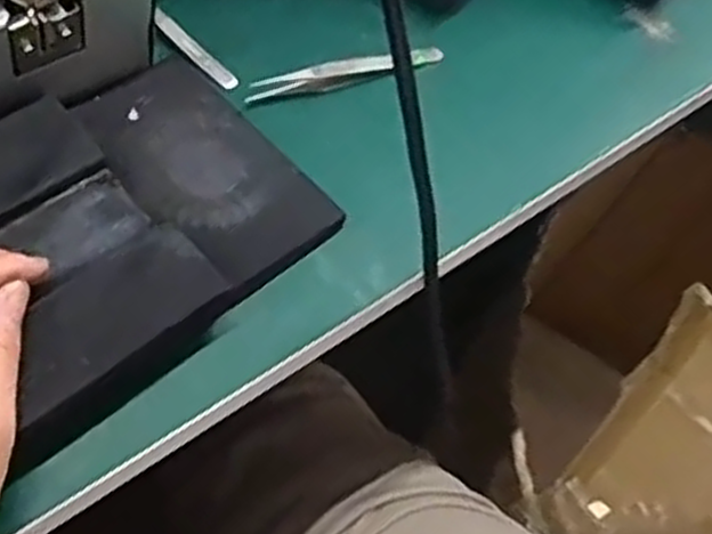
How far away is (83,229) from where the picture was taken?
1.246ft

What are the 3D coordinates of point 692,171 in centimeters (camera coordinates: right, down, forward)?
(32.8, -10.0, 95.5)

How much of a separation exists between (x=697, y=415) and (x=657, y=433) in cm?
2.9

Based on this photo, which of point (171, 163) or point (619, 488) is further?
point (619, 488)

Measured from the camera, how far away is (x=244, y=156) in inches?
16.94

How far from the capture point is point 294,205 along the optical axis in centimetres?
42.4

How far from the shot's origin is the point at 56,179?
0.387m

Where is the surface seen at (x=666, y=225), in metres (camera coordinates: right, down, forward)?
(0.317, -0.048, 1.000)

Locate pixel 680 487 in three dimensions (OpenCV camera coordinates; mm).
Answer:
(201, 138, 633)

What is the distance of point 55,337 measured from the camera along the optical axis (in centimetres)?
33.7

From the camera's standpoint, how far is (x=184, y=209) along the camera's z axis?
1.337 feet

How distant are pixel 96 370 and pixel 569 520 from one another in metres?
0.432

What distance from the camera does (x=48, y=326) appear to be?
0.338 m

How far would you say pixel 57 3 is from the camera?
0.377 meters

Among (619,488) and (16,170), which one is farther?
(619,488)

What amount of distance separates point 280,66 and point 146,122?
0.134m

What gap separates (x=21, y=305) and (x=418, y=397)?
700 millimetres

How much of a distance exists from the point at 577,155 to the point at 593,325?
24.3cm

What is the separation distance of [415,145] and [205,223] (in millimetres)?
110

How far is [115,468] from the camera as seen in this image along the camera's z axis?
38.1cm
